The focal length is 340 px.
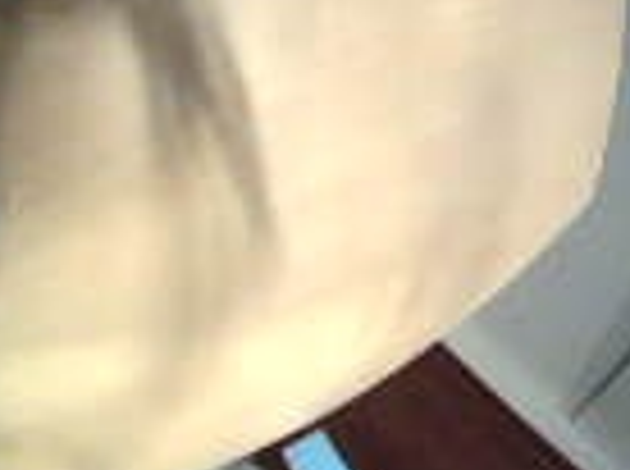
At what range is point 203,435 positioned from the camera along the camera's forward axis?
0.135 m

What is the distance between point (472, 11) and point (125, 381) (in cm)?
15.6

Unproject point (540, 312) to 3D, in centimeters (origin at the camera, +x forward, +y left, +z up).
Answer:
(97.0, -69.7, -27.5)

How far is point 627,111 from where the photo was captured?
46.8 cm

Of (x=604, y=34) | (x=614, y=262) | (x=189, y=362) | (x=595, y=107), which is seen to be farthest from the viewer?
(x=614, y=262)

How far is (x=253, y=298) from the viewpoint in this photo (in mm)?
102

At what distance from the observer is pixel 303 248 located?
0.100m

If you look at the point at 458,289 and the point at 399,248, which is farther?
the point at 458,289

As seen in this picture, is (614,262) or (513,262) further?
(614,262)

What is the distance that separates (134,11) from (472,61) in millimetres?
97

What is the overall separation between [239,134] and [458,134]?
2.97 inches

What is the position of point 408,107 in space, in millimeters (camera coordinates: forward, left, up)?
(90, -27, 35)

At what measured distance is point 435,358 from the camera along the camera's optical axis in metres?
1.408

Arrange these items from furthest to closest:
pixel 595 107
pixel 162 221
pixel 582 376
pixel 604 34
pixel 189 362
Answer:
pixel 582 376 → pixel 595 107 → pixel 604 34 → pixel 189 362 → pixel 162 221

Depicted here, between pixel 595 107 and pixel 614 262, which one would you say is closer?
pixel 595 107

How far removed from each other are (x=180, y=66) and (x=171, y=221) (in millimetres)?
35

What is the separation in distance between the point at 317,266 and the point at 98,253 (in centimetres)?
6.1

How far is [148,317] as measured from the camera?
0.088m

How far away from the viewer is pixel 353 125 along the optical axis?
0.278 ft

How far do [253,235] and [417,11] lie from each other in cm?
7.4

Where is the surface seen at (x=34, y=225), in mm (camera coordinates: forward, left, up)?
(61, 60, -1)

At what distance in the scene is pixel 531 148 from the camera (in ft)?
0.453

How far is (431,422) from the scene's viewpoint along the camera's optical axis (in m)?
1.249
